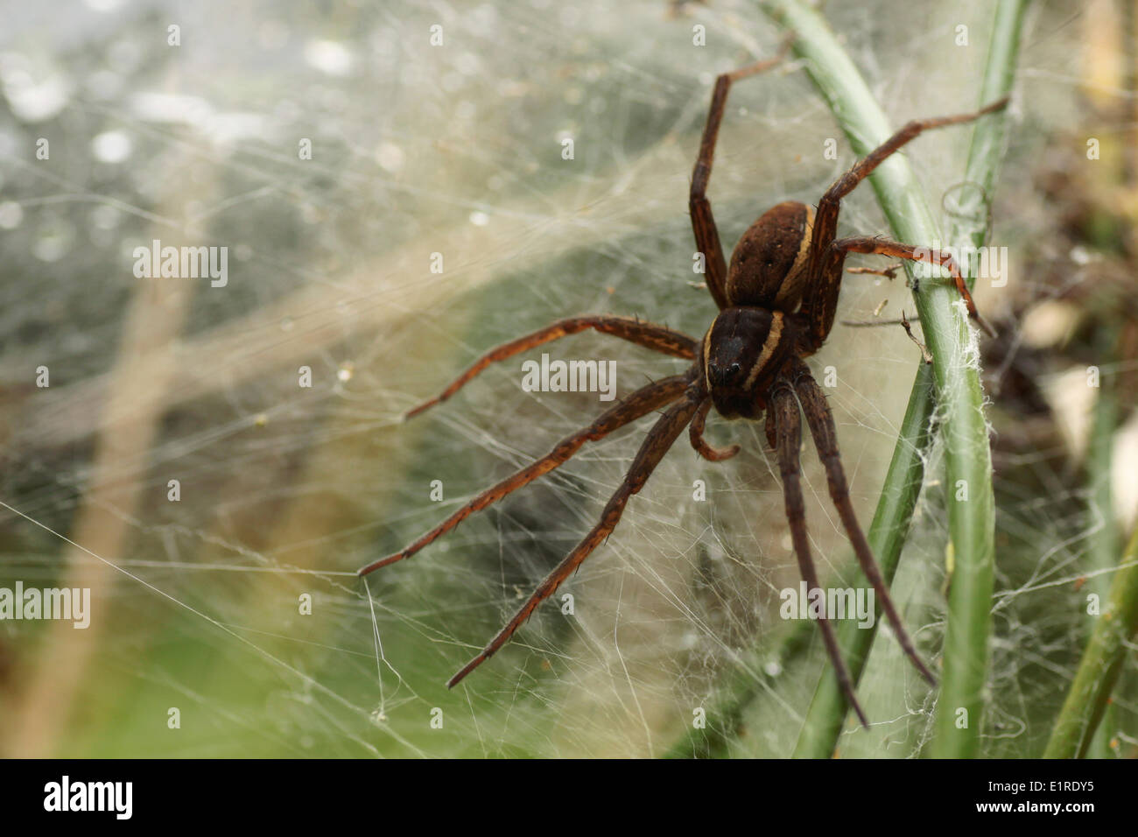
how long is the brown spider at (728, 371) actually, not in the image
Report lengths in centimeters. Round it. 7
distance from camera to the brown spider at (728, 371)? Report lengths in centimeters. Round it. 8
